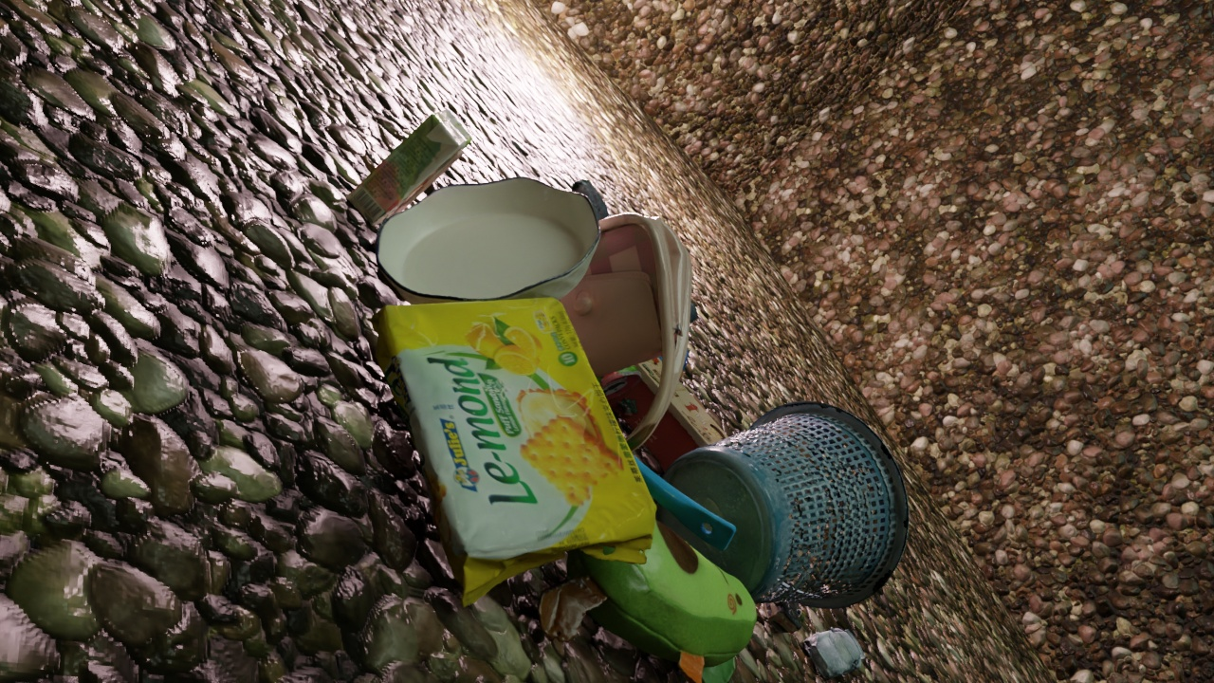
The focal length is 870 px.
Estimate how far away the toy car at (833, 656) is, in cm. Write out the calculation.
Endpoints: (812, 663), (858, 641)
Real span ≈ 6.2 cm
Apparent span = sqrt((858 - 812)^2 + (663 - 641)^2) = 51 px
Distance from the camera = focal length * real span / apparent span = 870 * 6.2 / 51 = 105.8 cm
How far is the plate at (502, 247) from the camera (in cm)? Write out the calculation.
Endpoints: (377, 243), (600, 236)
Real span ≈ 20.7 cm
Apparent span = sqrt((600 - 377)^2 + (243 - 236)^2) = 223 px
Distance from the camera = focal length * real span / apparent span = 870 * 20.7 / 223 = 80.8 cm
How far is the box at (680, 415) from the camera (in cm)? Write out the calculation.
Endpoints: (610, 374), (669, 467)
Real span ≈ 13.1 cm
Apparent span = sqrt((669 - 610)^2 + (467 - 374)^2) = 110 px
Distance from the camera = focal length * real span / apparent span = 870 * 13.1 / 110 = 103.6 cm
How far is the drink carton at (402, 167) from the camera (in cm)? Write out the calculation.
Endpoints: (361, 215), (460, 121)
Real span ≈ 13.1 cm
Apparent span = sqrt((460 - 361)^2 + (215 - 121)^2) = 137 px
Distance from the camera = focal length * real span / apparent span = 870 * 13.1 / 137 = 83.2 cm
